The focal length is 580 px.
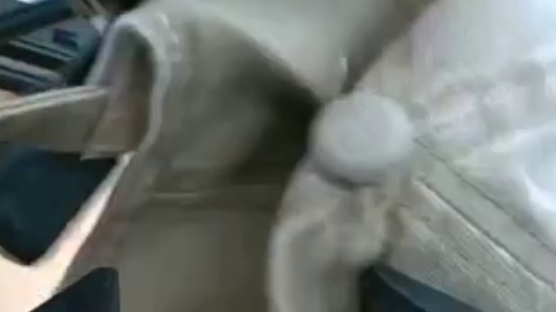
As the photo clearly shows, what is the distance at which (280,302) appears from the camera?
103 mm

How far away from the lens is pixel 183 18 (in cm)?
9.9

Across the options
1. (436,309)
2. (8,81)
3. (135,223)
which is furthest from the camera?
(8,81)

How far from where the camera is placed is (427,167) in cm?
11.1

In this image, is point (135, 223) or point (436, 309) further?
point (135, 223)

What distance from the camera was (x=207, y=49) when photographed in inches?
3.98

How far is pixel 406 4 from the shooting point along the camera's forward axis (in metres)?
0.132

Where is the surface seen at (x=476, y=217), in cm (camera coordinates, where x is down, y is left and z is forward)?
(1.1, -3.5, 11.1)

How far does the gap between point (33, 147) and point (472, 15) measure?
89mm

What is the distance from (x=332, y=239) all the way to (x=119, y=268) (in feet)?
0.143

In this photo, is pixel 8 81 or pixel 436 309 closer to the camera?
pixel 436 309

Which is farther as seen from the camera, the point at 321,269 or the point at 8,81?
the point at 8,81

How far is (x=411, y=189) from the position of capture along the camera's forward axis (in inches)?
4.32

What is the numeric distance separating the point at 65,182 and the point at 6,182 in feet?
0.033

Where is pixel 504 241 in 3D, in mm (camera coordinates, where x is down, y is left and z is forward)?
(15, -40, 111)

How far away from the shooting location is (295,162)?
0.407 feet

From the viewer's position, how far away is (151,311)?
0.117 meters

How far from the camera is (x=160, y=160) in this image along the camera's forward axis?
4.33 inches

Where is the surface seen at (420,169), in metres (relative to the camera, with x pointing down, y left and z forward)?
(0.003, -0.025, 0.111)

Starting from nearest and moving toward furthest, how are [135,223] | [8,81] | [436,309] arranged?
[436,309] → [135,223] → [8,81]

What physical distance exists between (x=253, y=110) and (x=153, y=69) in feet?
0.074

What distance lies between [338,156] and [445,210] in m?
0.022
